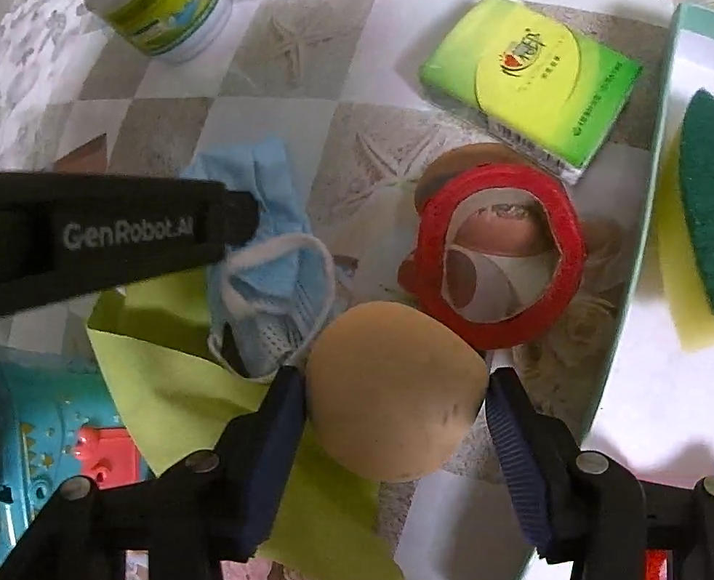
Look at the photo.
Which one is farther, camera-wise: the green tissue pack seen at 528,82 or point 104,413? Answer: point 104,413
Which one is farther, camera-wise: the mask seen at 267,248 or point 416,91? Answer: point 416,91
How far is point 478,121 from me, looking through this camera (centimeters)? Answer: 13.9
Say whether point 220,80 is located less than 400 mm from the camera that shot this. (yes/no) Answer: yes
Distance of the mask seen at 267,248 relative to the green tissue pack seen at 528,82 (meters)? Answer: 0.097
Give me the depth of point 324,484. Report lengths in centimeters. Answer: 12.4
